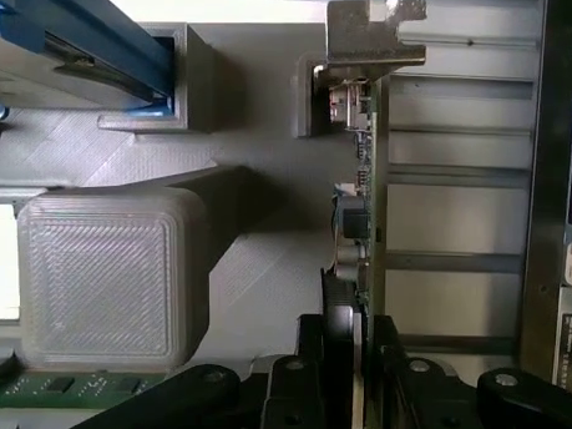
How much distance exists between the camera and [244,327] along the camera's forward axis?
0.225m

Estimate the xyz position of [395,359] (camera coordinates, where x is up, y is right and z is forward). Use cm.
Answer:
(-3.4, 2.6, 11.5)

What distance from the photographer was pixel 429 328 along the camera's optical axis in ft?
0.755

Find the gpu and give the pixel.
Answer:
(370,172)

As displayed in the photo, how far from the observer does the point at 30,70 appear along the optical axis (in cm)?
12.6

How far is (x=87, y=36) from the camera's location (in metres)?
0.111

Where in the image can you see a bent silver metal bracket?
(373,31)

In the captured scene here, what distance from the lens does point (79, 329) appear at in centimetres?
8.0

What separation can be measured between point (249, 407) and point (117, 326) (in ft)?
0.114

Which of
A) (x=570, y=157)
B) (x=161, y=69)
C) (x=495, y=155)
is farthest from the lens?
(x=495, y=155)

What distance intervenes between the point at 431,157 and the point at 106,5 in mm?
152

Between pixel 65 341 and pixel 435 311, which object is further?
pixel 435 311

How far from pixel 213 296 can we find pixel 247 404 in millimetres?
126

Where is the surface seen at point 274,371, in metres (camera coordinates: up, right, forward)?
(-0.033, -0.002, 0.106)

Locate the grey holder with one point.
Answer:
(254, 260)

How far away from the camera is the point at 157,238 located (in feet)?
0.253

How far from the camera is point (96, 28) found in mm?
115

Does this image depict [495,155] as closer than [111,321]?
No

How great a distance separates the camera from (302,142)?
0.214m

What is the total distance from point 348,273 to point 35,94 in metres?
0.120
